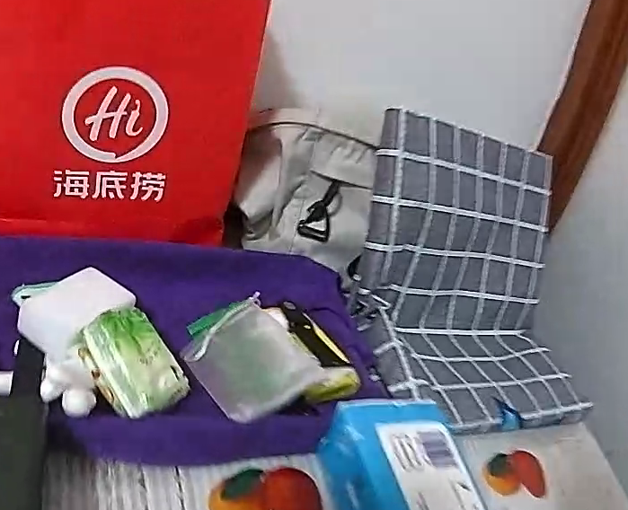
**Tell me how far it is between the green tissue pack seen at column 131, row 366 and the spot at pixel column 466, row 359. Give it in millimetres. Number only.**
347

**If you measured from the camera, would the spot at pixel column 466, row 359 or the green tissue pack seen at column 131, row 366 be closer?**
green tissue pack seen at column 131, row 366

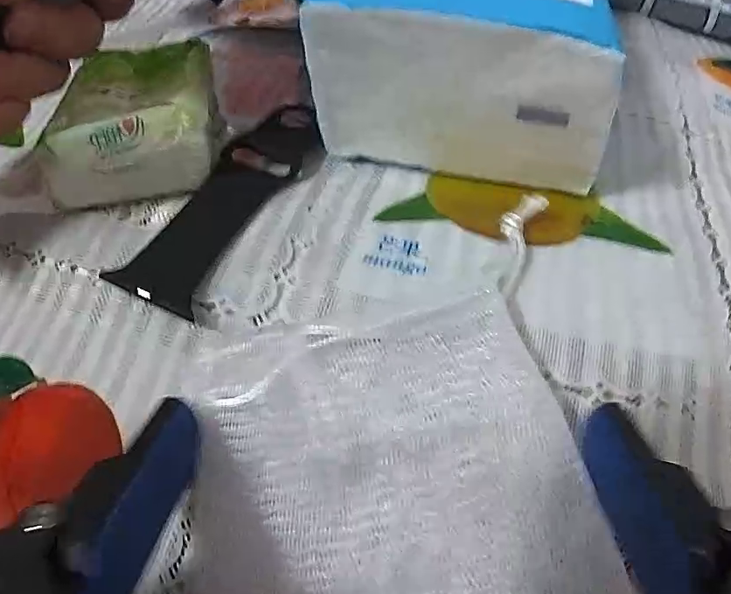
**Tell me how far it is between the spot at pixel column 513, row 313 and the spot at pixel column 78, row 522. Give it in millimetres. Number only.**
108

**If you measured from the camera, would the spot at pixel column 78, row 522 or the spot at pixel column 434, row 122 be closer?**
spot at pixel column 78, row 522

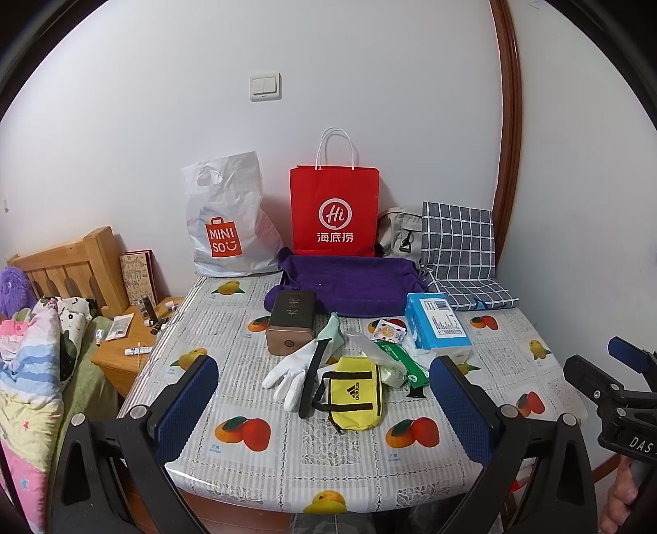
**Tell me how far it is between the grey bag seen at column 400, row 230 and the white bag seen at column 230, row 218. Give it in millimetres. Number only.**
454

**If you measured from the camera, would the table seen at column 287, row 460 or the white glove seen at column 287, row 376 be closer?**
table

